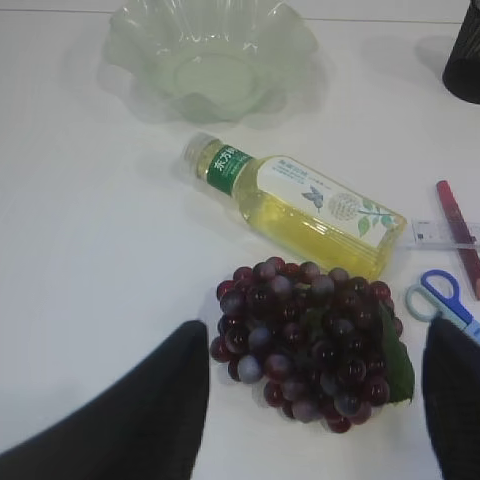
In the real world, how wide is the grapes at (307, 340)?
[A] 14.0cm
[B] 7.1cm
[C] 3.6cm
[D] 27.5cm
A
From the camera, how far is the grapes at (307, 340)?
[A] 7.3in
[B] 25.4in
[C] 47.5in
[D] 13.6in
D
